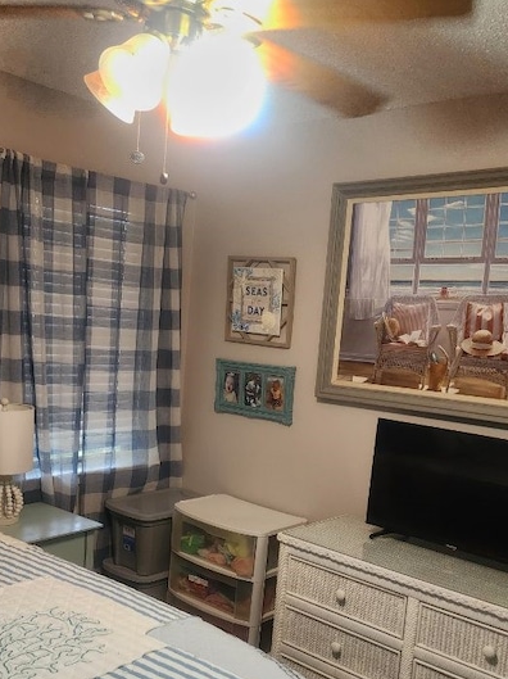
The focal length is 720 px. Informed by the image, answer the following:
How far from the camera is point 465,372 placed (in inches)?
104

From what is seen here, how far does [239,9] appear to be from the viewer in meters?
1.85

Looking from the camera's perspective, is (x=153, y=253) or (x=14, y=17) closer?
(x=14, y=17)

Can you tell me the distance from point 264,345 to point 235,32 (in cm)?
148

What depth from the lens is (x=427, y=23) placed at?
82.9 inches

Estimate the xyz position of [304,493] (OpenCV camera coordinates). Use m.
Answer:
(0.22, 0.68, 3.12)

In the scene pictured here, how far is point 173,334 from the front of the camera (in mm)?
3484

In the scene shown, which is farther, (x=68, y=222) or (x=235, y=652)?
(x=68, y=222)

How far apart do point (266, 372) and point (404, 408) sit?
28.6 inches

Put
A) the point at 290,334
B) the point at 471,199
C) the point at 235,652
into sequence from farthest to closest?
1. the point at 290,334
2. the point at 471,199
3. the point at 235,652

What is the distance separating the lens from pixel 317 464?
3.08m

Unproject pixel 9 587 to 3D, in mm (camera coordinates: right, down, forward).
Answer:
(-630, 637, 1791)

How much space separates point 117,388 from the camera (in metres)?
3.29

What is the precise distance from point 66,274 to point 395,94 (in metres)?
1.48

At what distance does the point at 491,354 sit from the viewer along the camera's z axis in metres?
2.59

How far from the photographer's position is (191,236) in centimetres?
362

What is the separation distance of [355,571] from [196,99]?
157 cm

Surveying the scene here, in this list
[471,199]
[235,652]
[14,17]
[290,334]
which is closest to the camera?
[235,652]

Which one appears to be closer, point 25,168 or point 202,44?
point 202,44

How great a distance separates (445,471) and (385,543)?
1.15 ft

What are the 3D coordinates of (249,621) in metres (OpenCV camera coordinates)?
(-0.02, 1.16, 2.86)

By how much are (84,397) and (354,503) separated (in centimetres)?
126

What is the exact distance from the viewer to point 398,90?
2701mm
